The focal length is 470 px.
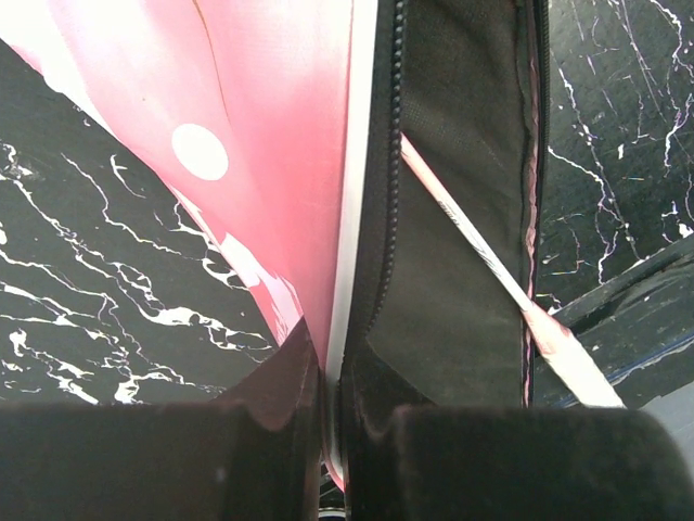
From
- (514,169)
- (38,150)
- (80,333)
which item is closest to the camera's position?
(38,150)

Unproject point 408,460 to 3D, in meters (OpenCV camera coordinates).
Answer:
(0.004, 0.013, 0.032)

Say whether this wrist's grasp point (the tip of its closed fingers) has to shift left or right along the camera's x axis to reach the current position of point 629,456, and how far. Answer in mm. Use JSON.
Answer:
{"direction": "right", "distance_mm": 25}

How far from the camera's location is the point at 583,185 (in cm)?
29.0

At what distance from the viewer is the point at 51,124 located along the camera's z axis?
0.766 feet

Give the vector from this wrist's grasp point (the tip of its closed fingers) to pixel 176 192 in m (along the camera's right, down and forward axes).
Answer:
(-0.087, -0.056, 0.102)

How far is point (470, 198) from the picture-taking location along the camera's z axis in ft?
0.916

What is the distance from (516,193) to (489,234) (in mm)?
29

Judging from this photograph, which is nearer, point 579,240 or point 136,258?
point 136,258

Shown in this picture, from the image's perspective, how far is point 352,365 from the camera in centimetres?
9.9

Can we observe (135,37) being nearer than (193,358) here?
Yes

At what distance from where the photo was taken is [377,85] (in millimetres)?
93

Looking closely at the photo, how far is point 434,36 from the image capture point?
23.0 centimetres

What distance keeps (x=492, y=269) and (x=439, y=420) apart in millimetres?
290

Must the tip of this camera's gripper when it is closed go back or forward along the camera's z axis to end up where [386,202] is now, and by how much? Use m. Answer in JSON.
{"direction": "back", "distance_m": 0.045}

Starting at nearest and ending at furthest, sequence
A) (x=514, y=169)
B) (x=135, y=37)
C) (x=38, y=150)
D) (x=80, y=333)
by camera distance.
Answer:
(x=135, y=37), (x=38, y=150), (x=514, y=169), (x=80, y=333)

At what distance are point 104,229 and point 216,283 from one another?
2.82 inches

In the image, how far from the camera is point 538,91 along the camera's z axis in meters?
0.256

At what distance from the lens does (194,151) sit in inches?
8.45

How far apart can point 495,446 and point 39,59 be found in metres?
0.262

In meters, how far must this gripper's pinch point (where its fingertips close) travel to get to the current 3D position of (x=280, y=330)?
0.169

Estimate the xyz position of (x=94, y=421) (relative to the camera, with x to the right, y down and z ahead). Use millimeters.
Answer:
(-18, 12, 33)

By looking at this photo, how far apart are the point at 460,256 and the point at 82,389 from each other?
27.8 centimetres

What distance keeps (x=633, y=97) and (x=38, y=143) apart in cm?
32.2

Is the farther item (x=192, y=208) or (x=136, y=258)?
(x=136, y=258)

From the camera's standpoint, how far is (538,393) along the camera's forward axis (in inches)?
15.12

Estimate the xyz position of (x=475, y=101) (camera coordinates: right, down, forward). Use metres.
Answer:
(0.068, -0.084, 0.251)
